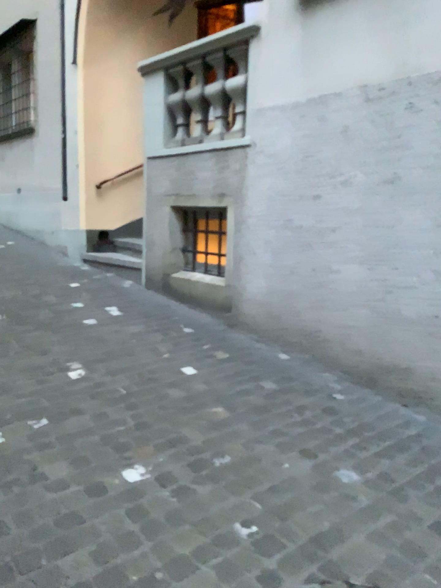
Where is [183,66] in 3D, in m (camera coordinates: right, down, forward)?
(-0.34, -2.09, 4.53)

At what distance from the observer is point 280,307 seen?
3.81 m

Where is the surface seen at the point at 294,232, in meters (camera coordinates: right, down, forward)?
(0.57, -0.42, 3.66)

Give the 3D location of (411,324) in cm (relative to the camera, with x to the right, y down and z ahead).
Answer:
(121, 23, 302)

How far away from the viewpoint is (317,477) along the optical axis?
2.25 metres

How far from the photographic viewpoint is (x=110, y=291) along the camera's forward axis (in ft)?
16.2

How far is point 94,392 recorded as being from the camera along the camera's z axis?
2.86 metres

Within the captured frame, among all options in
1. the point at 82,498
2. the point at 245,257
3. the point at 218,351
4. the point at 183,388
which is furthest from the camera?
the point at 245,257

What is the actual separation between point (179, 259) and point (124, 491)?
310 cm

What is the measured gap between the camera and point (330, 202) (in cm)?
340

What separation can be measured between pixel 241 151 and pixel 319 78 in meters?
0.88

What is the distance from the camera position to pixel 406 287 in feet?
9.94

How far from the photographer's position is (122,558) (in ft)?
5.59

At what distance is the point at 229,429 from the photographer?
2.62m

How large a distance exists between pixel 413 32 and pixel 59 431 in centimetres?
303

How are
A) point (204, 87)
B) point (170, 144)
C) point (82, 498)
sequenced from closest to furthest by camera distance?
point (82, 498) < point (204, 87) < point (170, 144)

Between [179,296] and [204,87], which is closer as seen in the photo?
[204,87]

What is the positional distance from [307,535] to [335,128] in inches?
101

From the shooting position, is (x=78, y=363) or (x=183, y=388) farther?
(x=78, y=363)

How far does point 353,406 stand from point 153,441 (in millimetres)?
1308

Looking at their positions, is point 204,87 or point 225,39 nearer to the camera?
point 225,39

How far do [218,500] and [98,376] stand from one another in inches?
52.5

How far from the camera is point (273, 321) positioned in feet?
12.7
